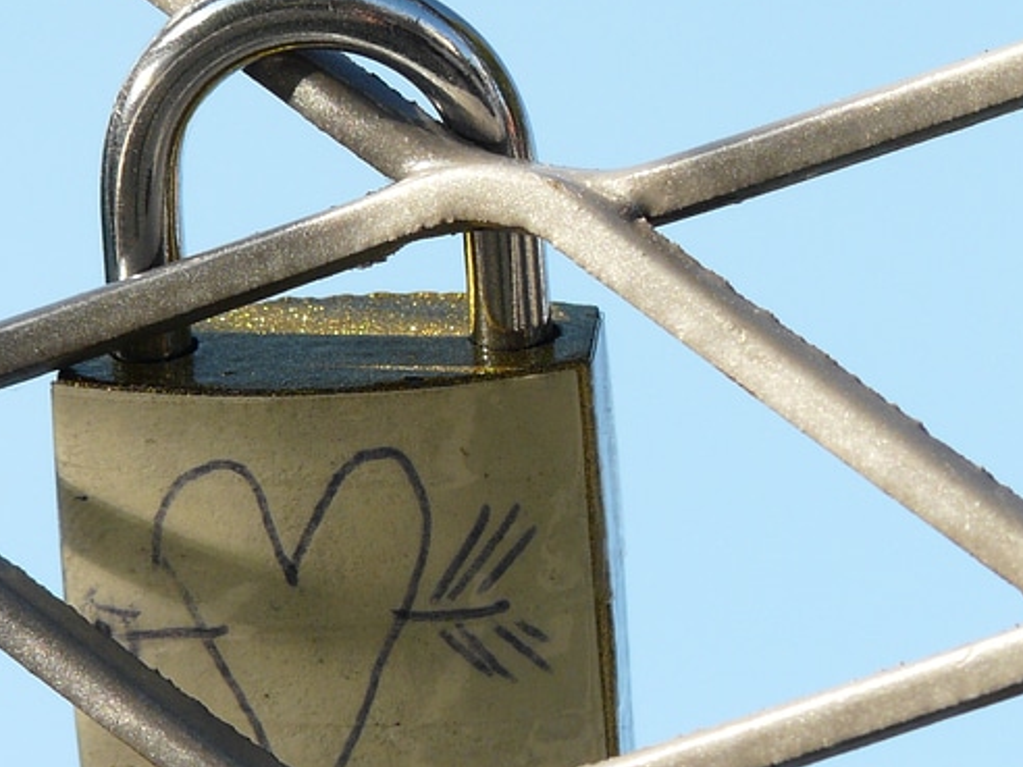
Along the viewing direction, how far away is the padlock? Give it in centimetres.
About 30.1 centimetres.
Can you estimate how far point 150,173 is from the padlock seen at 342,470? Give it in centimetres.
About 2.6 centimetres.
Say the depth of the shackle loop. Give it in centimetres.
About 28.8 centimetres.
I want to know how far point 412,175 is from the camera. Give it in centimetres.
About 28.5 centimetres.
